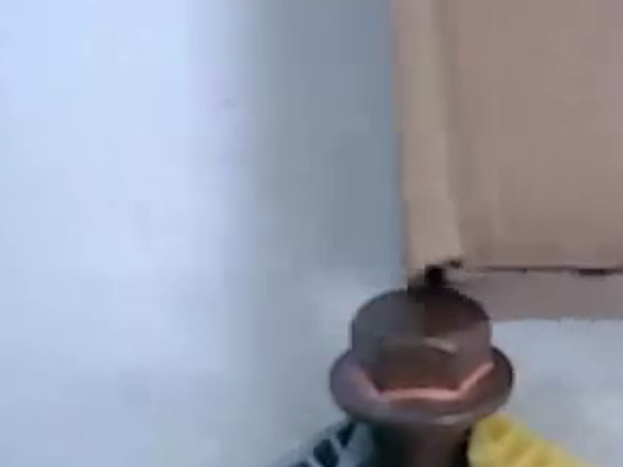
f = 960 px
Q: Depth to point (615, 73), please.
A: 0.152 metres
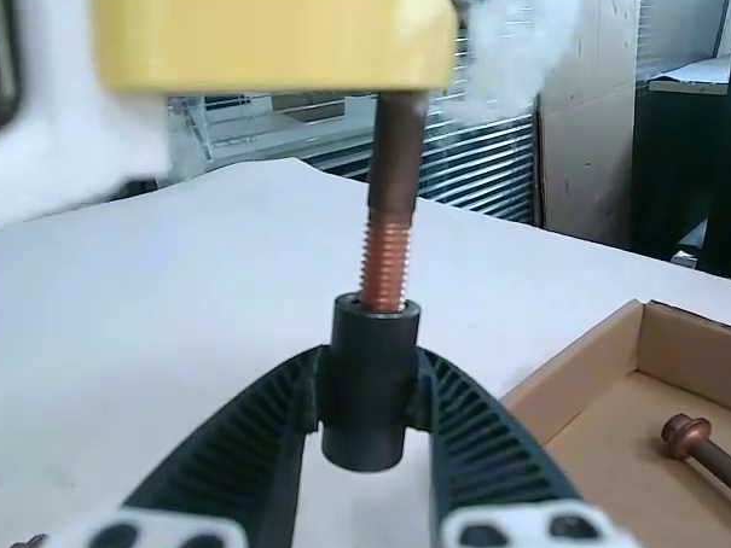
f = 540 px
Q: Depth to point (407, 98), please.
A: 0.106 metres
